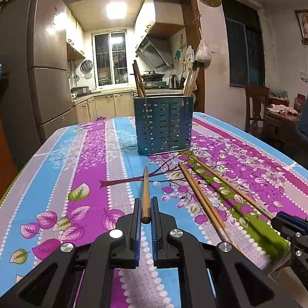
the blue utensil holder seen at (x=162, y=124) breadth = 14.2 cm.
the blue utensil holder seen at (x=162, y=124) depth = 37.1 cm.
